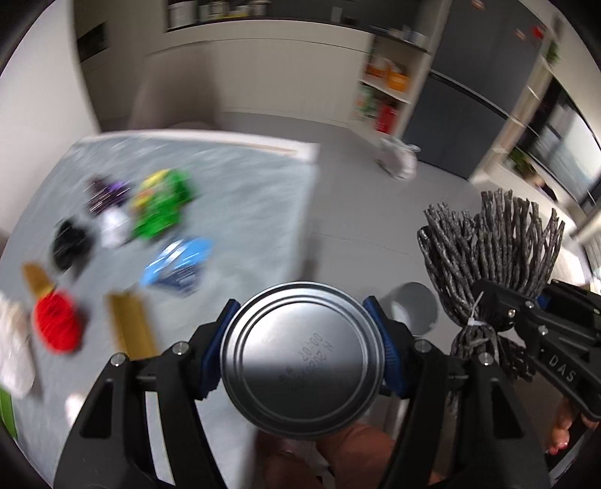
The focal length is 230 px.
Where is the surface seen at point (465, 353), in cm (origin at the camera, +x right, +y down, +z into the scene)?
(10.3, 6.8, 10.6)

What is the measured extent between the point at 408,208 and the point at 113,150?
155.5 cm

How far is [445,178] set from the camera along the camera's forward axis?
5.536 ft

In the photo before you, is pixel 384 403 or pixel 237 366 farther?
pixel 384 403

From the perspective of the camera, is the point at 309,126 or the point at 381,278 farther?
the point at 309,126

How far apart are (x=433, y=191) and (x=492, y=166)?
3.535ft

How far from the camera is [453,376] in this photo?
5.7 cm

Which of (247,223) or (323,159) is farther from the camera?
(323,159)

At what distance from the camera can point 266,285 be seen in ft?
0.872

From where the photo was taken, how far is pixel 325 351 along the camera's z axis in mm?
80

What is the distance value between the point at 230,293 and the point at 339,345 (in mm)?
201

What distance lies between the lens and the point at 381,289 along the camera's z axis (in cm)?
109.2

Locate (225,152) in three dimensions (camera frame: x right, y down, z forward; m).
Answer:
(-0.139, -0.168, 0.385)

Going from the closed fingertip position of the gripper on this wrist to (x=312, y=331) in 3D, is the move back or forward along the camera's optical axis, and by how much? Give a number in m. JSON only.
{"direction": "back", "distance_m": 0.047}

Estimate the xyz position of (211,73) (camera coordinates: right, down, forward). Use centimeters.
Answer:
(-41.8, -78.9, 79.6)

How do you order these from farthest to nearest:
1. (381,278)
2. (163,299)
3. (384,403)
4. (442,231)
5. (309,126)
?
(309,126), (381,278), (384,403), (163,299), (442,231)

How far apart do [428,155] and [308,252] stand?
55.51 inches

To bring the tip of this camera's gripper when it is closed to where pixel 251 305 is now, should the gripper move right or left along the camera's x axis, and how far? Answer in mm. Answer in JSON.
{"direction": "left", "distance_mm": 19}

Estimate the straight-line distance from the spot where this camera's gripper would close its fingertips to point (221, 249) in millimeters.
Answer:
187

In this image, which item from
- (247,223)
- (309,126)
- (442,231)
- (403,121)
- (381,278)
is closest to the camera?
(442,231)

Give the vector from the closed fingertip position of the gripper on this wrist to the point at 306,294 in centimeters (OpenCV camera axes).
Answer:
(0.2, -1.6, -4.3)

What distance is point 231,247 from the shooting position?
287 millimetres

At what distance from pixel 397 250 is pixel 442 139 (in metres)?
1.114

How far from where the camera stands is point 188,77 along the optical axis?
2.556 feet

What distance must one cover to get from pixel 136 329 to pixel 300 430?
230mm

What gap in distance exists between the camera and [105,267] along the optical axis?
0.247 m

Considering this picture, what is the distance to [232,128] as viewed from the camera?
5.587 ft
